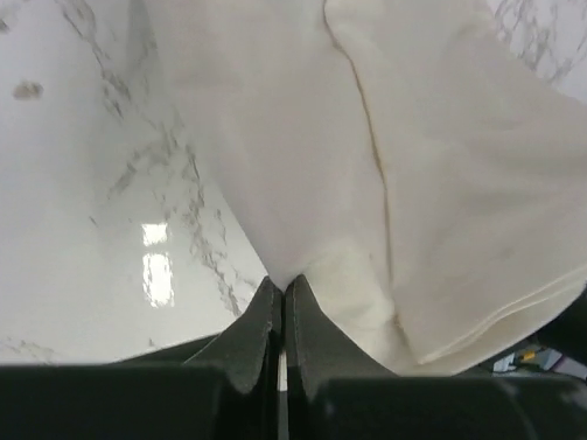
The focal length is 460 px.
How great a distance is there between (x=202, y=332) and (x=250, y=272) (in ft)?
0.145

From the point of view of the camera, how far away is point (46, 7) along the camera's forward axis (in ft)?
0.589

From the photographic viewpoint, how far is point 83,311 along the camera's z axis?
0.223 meters

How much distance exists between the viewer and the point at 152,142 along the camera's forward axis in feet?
0.714

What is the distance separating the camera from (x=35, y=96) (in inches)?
7.33

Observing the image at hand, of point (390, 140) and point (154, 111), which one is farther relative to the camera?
point (390, 140)

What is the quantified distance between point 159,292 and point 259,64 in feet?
0.419

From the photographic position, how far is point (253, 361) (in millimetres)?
80

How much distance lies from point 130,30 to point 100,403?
199 mm

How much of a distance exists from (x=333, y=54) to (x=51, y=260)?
6.83 inches

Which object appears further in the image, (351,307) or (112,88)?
(112,88)

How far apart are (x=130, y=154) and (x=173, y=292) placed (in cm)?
7.8

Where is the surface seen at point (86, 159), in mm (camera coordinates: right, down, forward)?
(-93, -27, 204)

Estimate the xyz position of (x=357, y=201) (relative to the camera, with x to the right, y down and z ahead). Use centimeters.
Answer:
(3.3, -0.9, 23.4)

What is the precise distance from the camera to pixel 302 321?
10.2 centimetres

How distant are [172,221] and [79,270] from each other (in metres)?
0.050

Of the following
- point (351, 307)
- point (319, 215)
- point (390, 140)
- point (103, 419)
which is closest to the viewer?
point (103, 419)

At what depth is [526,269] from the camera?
0.640 feet

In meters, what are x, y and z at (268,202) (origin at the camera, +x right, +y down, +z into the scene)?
(-0.012, -0.008, 0.215)

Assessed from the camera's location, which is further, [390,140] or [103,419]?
[390,140]

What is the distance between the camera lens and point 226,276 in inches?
10.35

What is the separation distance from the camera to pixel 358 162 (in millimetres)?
242

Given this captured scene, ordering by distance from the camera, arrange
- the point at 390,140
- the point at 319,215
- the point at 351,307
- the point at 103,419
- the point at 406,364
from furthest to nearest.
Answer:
1. the point at 390,140
2. the point at 319,215
3. the point at 406,364
4. the point at 351,307
5. the point at 103,419
